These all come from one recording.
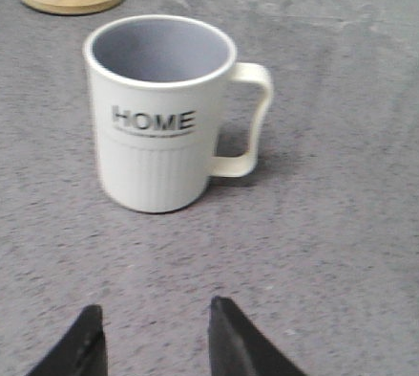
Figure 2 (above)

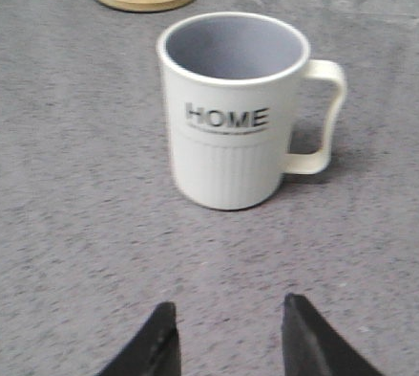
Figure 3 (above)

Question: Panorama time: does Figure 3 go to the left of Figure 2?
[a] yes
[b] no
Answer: a

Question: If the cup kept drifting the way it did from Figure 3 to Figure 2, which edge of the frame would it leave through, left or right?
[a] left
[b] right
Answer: a

